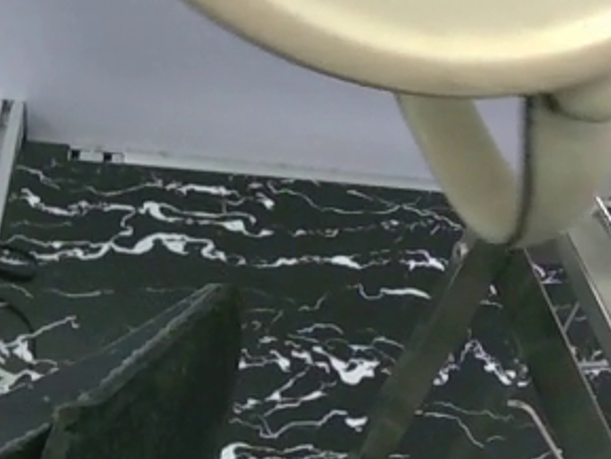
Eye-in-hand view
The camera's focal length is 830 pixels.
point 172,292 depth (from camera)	74 centimeters.
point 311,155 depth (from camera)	91 centimeters.
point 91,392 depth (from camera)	10 centimeters.
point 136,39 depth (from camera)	82 centimeters.
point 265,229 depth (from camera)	82 centimeters.
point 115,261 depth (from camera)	76 centimeters.
